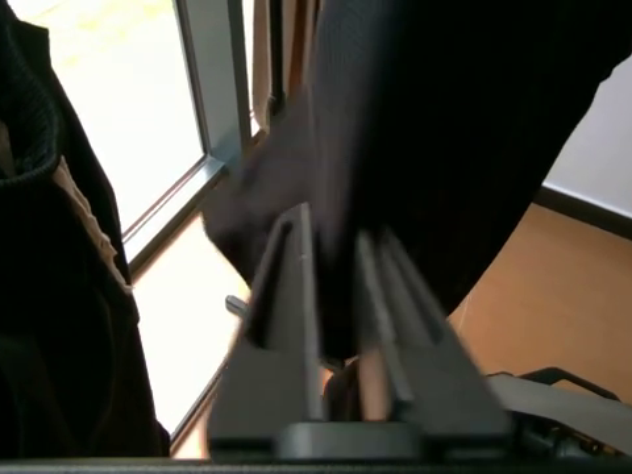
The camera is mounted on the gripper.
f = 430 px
Is it the surface at [109, 391] or the surface at [576, 298] that's closer to the camera?
surface at [109, 391]
How far into the scene is the surface at [579, 295], counting from the camera? [metres] Number only.
1.36
In the actual world, the surface at [109, 391] is how far from the surface at [220, 95]? [metres] Number only.
1.19
Give me the depth of the surface at [615, 236]. [metres] Number only.
1.51
What depth would a depth sensor at the camera report for the surface at [220, 95]? [metres] Number only.
1.34
What's the camera depth reading for the surface at [603, 308]? [metres] Number only.
1.33
Range to the surface at [551, 220]? [metres] Number only.
1.53
